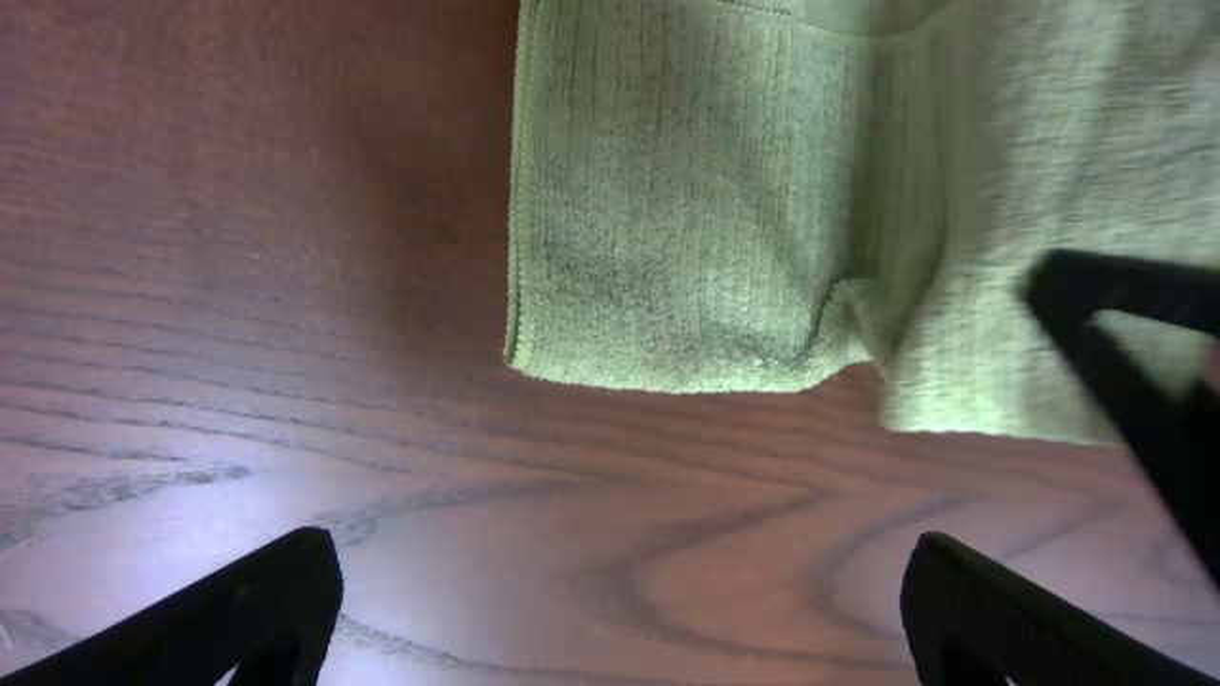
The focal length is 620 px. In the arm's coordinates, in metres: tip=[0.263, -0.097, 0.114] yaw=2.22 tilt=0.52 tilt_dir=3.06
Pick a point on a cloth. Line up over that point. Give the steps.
Cloth: pixel (811, 168)
Spot straight below the gripper: (480, 414)
Error right in the image ≈ 0.125 m
Error up in the image ≈ 0.091 m
Image right, in the arm's axes = (cos(yaw), sin(yaw)) = (cos(2.22), sin(2.22)) = (-0.605, 0.797)
Image up, in the arm's axes = (-sin(yaw), cos(yaw)) = (-0.797, -0.605)
Move = error right × image right + error up × image up = 0.125 × (-0.605, 0.797) + 0.091 × (-0.797, -0.605) = (-0.148, 0.045) m
New position = tip + move = (0.263, -0.097) + (-0.148, 0.045) = (0.115, -0.052) m
Distance to move = √((-0.148)² + 0.045²) = 0.155 m
Lined up already (within 0.02 m)? 0.155 ≥ 0.02, so no
